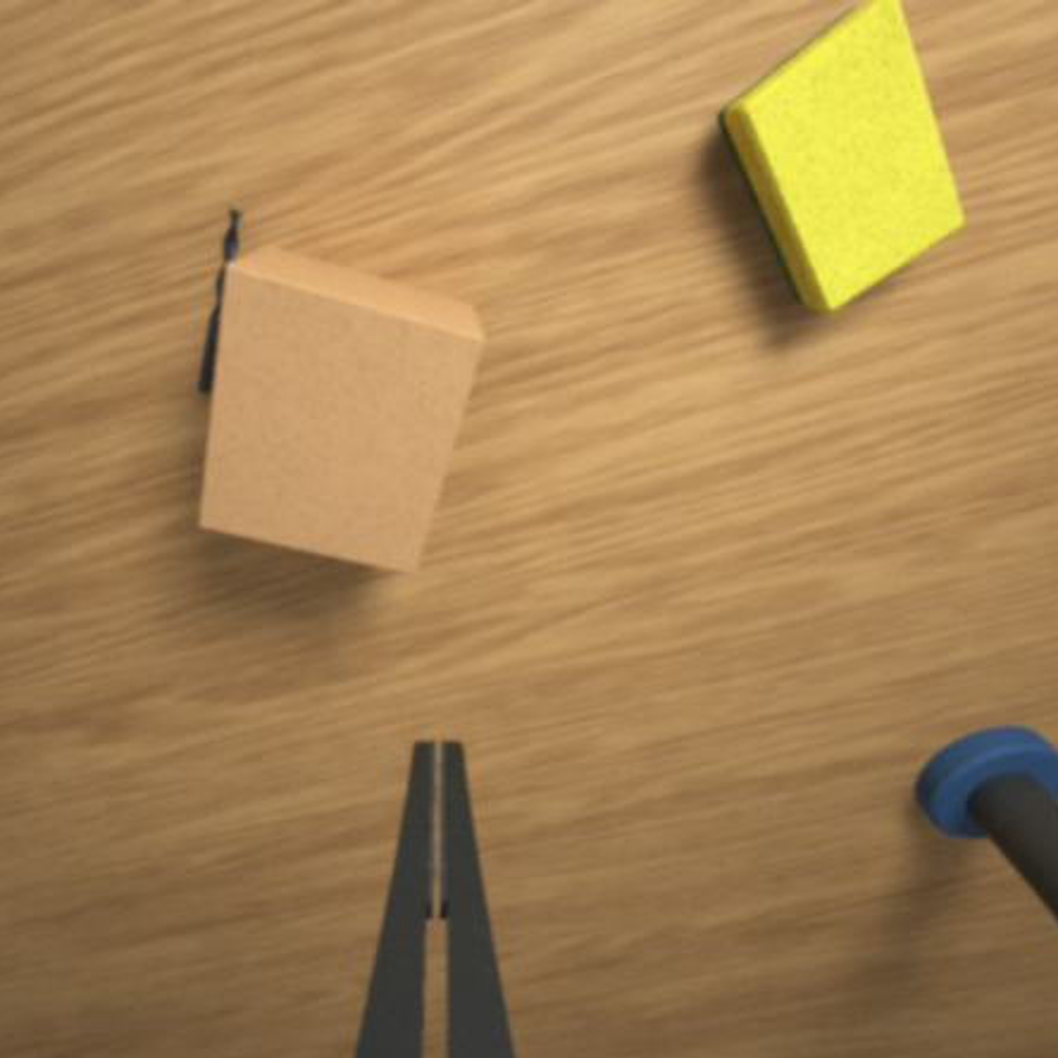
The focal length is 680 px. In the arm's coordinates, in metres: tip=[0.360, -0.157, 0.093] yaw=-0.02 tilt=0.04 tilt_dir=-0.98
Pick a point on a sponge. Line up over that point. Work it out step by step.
Sponge: pixel (844, 158)
Going straight down, the gripper lands at: (433, 488)
Offset right in the image ≈ 0.158 m
Offset up in the image ≈ 0.118 m
Image right, in the arm's axes = (cos(yaw), sin(yaw)) = (cos(-0.02), sin(-0.02)) = (1.000, -0.020)
Image up, in the arm's axes = (-sin(yaw), cos(yaw)) = (0.020, 1.000)
Move = offset right × image right + offset up × image up = 0.158 × (1.000, -0.020) + 0.118 × (0.020, 1.000) = (0.160, 0.115) m
Target = tip + move = (0.360, -0.157) + (0.160, 0.115) = (0.520, -0.042) m
Length of the move = √(0.160² + 0.115²) = 0.197 m
Lined up to begin with (within 0.02 m)? 0.197 ≥ 0.02, so no
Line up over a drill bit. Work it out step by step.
Drill bit: pixel (208, 351)
Going straight down, the gripper lands at: (433, 488)
Offset right in the image ≈ -0.103 m
Offset up in the image ≈ 0.037 m
Image right, in the arm's axes = (cos(yaw), sin(yaw)) = (cos(-0.02), sin(-0.02)) = (1.000, -0.020)
Image up, in the arm's axes = (-sin(yaw), cos(yaw)) = (0.020, 1.000)
Move = offset right × image right + offset up × image up = -0.103 × (1.000, -0.020) + 0.037 × (0.020, 1.000) = (-0.102, 0.039) m
Target = tip + move = (0.360, -0.157) + (-0.102, 0.039) = (0.258, -0.118) m
Length of the move = √((-0.102)² + 0.039²) = 0.109 m
Lined up to begin with (within 0.02 m)? 0.109 ≥ 0.02, so no
